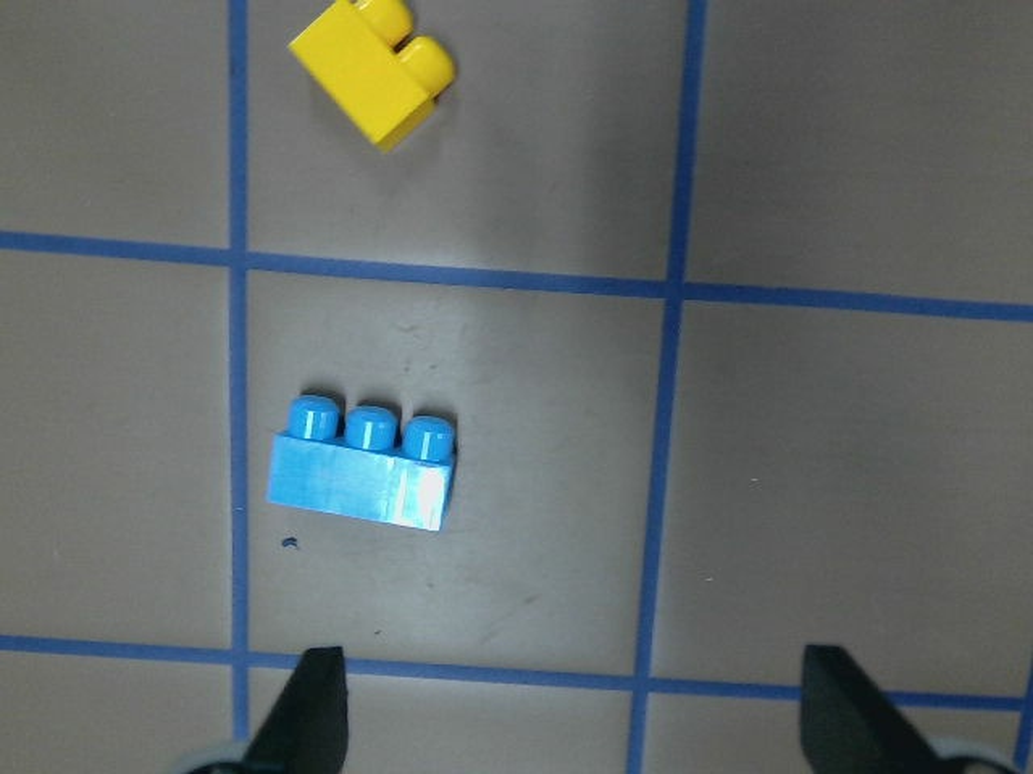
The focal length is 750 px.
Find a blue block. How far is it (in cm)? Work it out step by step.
Pixel: (352, 474)
Edges: (273, 445), (451, 477)
Span in pixels = √((451 - 273)² + (477 - 445)²) = 181 px
Actual span ≈ 9.6 cm
Depth = focal length × actual span / span in pixels = 750 × 9.6 / 181 = 39.8 cm
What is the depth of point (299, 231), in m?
0.41
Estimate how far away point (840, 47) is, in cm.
39.6
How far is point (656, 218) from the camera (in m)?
0.41
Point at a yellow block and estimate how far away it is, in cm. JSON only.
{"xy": [384, 87], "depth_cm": 36.8}
